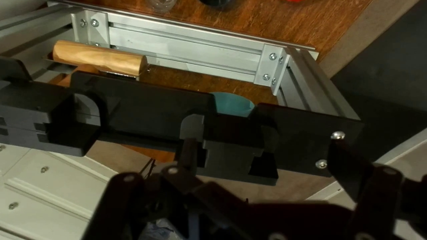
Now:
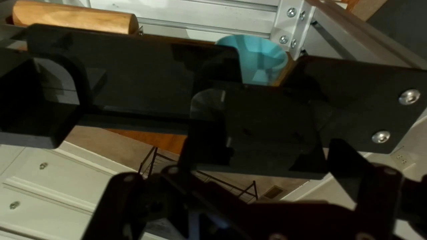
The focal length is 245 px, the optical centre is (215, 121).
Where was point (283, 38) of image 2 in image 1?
[266, 76]
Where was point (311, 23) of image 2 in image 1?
[287, 67]
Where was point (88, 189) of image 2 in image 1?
[84, 195]
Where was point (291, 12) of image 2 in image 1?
[272, 56]
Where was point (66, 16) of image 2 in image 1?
[93, 55]
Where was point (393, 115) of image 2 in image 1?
[328, 148]
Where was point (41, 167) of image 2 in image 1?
[42, 170]
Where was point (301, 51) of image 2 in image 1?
[279, 87]
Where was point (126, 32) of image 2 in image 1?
[137, 69]
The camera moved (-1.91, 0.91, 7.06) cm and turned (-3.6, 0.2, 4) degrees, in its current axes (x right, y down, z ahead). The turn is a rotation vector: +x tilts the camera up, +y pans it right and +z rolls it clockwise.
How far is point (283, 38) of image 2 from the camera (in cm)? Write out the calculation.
Same point in image 1: (266, 76)
Lens distortion: small
Corrected for the turn = (266, 76) rotated by (3.6, -0.2, -4) degrees = (262, 56)
Shift in x = 262 − 283 = -21 px
Pixels from centre = 262 − 215 = 47 px
Depth = (focal length × move right − pixels from centre × move ahead) / shift = (245 × (-1.91) − 47 × 7.06) / (-21) = (-467.95 − 331.82) / (-21) = -799.77 / (-21) = 38.1 cm
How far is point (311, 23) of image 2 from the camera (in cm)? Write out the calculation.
Same point in image 1: (287, 67)
Lens distortion: small
Corrected for the turn = (287, 67) rotated by (3.6, -0.2, -4) degrees = (283, 46)
Shift in x = 283 − 311 = -28 px
Pixels from centre = 283 − 215 = 68 px
Depth = (focal length × move right − pixels from centre × move ahead) / shift = (245 × (-1.91) − 68 × 7.06) / (-28) = (-467.95 − 480.08) / (-28) = -948.03 / (-28) = 33.9 cm
